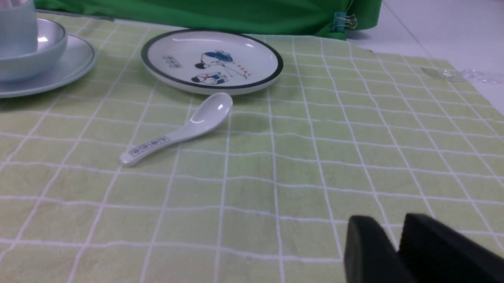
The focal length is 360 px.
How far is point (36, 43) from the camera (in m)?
0.385
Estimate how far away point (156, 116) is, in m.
0.396
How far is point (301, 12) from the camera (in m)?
0.613
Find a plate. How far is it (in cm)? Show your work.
Position in the image: (209, 62)
Endpoints: (141, 55), (282, 70)
Apparent span = √((282 − 141)² + (70 − 55)²) = 142 px
True span ≈ 18.1 cm
Depth = focal length × true span / apparent span = 360 × 18.1 / 142 = 45.9 cm
